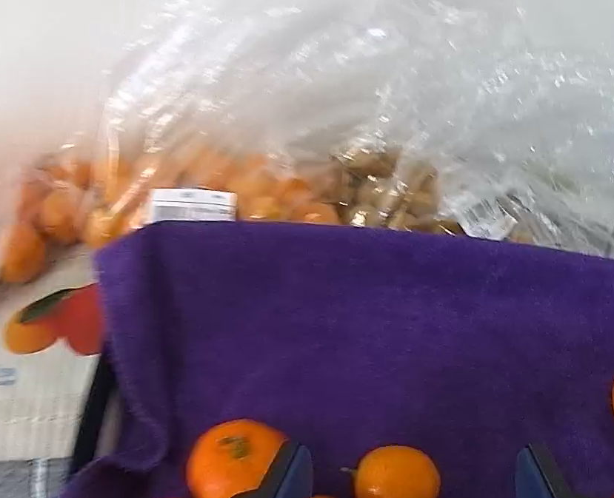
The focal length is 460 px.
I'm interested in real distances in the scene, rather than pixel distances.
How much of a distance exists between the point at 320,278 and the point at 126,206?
0.133 metres

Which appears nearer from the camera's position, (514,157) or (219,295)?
(219,295)

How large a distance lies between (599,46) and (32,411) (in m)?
0.476

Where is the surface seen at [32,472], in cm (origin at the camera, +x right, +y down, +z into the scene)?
(-13.7, 9.3, 16.9)

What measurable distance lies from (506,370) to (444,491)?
0.077 meters

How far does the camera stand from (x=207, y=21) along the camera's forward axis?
0.798 ft

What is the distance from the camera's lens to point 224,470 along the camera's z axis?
5.75 inches

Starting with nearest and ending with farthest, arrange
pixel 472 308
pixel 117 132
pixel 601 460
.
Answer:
1. pixel 601 460
2. pixel 472 308
3. pixel 117 132

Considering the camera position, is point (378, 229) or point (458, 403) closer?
point (458, 403)

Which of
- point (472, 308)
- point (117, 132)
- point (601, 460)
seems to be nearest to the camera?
point (601, 460)

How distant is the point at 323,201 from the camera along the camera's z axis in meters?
0.281

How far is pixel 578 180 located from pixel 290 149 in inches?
8.54

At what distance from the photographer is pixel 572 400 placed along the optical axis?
196mm

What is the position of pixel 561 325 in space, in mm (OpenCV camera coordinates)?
(146, 41, 231)

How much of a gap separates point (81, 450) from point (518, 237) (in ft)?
0.851

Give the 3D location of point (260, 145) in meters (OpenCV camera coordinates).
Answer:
(-0.031, -0.066, 0.287)

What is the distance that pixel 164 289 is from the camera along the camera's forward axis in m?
0.229

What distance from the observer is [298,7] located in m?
0.249

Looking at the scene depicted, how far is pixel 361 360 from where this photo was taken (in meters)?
0.217

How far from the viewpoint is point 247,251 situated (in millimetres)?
238

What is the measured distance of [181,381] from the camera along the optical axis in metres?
0.206

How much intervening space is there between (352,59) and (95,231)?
0.638ft

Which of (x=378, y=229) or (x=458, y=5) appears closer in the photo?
(x=378, y=229)
